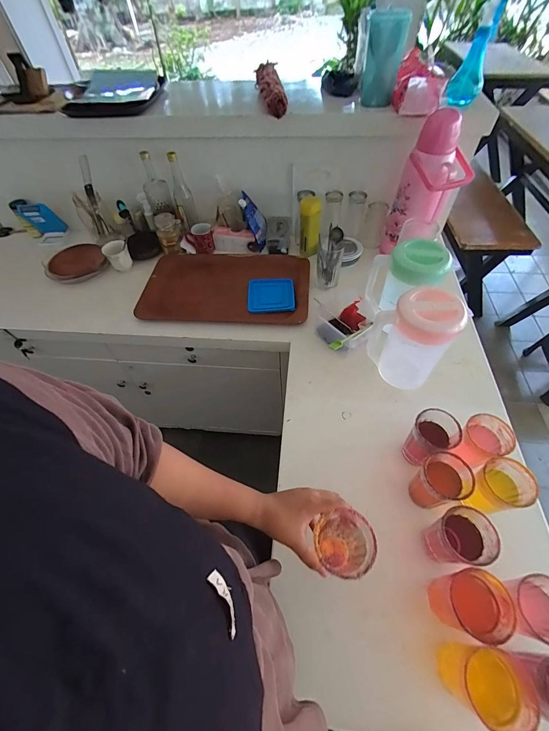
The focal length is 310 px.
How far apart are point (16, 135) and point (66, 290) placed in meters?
0.45

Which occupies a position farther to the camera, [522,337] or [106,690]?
[522,337]

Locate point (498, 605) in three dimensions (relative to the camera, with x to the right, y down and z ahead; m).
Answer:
(0.309, 0.332, 0.428)

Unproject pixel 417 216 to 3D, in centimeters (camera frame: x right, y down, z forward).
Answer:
(39.3, -41.0, 84.7)

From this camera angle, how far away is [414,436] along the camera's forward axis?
58.7 centimetres

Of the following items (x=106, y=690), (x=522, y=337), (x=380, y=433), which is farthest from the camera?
(x=522, y=337)

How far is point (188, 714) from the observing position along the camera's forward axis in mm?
154

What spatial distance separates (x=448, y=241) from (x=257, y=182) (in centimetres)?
95.7

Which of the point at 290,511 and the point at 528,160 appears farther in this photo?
the point at 528,160

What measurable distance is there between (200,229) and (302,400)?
707mm

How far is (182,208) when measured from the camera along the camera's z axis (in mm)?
1065

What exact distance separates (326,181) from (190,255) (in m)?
0.51

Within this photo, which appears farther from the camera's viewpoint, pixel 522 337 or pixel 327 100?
pixel 522 337

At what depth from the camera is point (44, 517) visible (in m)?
0.16

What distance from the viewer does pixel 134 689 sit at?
143mm

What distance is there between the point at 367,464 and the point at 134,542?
1.790 ft

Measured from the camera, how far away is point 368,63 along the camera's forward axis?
0.81m

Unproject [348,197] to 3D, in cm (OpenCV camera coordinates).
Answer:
(23.5, -53.2, 97.3)

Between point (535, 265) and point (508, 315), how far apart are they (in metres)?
0.73

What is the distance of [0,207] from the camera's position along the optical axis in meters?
1.11

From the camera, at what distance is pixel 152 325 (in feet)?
2.98

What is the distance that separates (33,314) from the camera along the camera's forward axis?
1.10 metres

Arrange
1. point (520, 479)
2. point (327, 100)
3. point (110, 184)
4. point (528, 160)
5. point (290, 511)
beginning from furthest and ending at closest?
point (528, 160) → point (110, 184) → point (327, 100) → point (520, 479) → point (290, 511)
